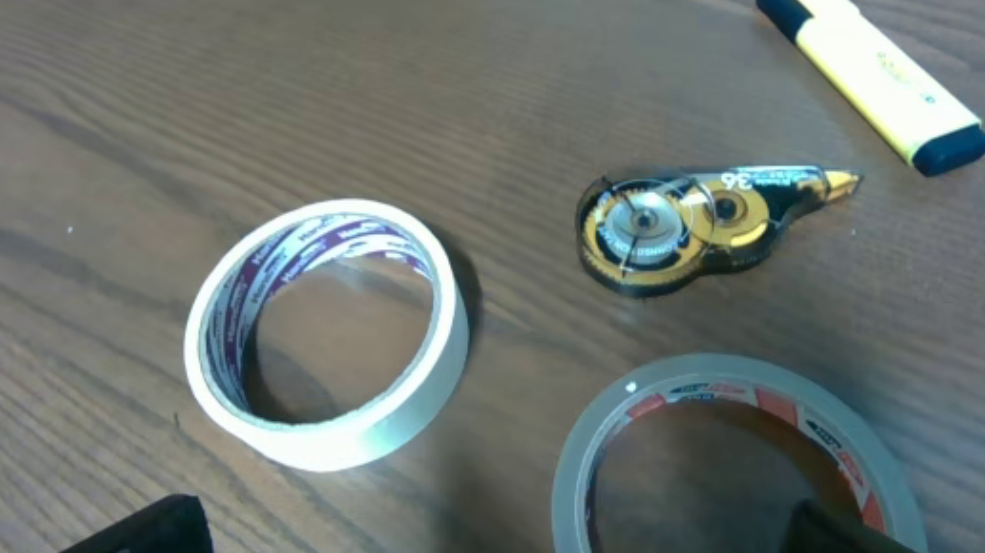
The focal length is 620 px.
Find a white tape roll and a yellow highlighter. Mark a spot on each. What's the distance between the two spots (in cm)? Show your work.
White tape roll: pixel (329, 336), depth ≈ 22.2 cm
Yellow highlighter: pixel (867, 67), depth ≈ 23.3 cm
Offset across the image ≈ 22.5 cm
Depth offset = 23.3 - 22.2 = 1.1 cm
Straight-line distance = √(offset across the image² + depth offset²) = √(22.5² + 1.1²) = 22.5 cm
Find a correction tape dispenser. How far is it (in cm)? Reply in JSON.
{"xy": [695, 225], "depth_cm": 20.9}
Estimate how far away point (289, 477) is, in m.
0.197
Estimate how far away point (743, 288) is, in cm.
20.7
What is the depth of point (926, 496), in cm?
16.7
